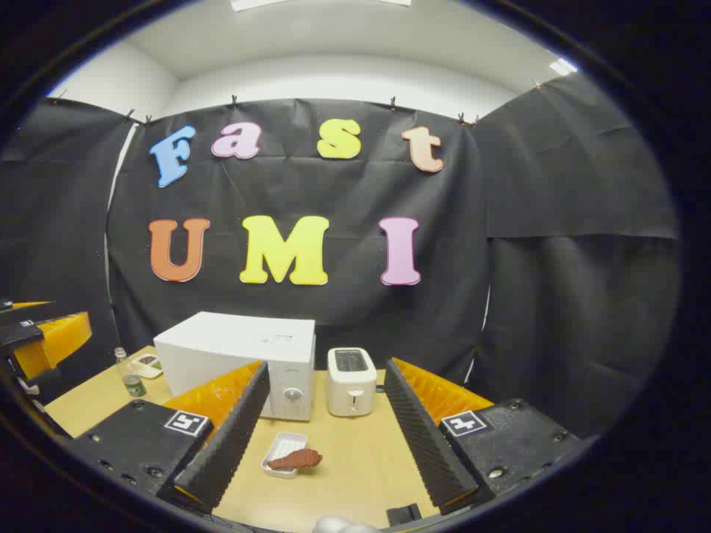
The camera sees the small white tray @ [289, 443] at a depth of 384 millimeters.
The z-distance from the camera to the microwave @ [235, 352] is 444 millimeters.
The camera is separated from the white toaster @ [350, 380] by 533 millimeters.
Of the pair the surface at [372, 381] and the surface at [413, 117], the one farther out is the surface at [413, 117].
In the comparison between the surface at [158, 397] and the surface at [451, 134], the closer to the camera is the surface at [158, 397].
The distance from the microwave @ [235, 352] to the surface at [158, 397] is 394 millimeters.
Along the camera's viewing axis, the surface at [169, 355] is 414 millimeters out.
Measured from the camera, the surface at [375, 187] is 950 millimeters away.
